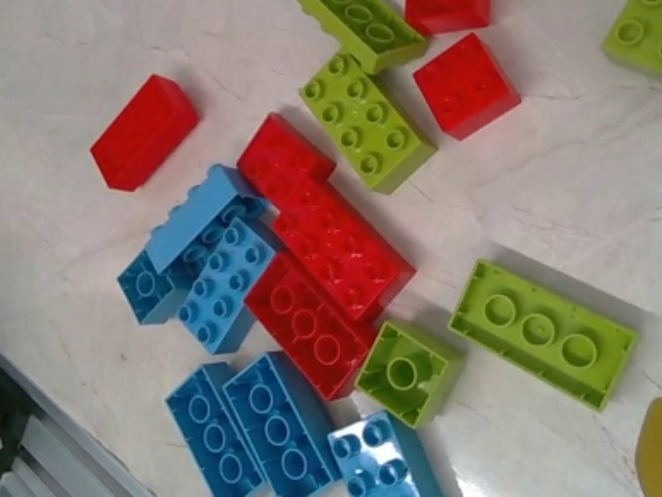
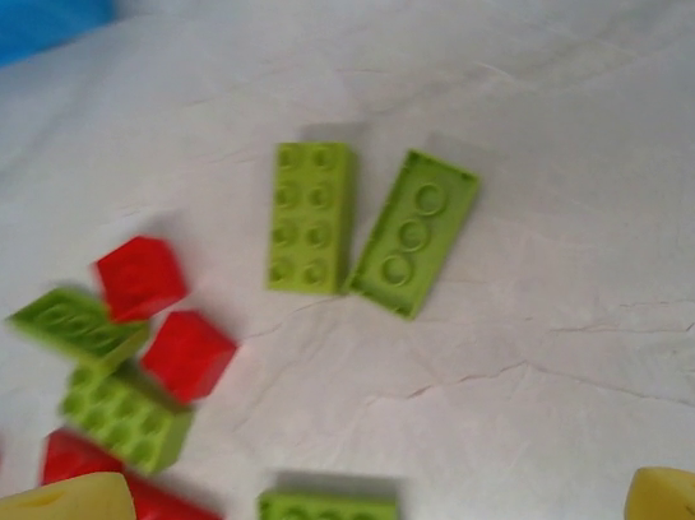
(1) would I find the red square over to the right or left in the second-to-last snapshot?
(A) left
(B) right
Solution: B
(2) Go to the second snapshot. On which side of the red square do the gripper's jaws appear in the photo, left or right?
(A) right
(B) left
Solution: A
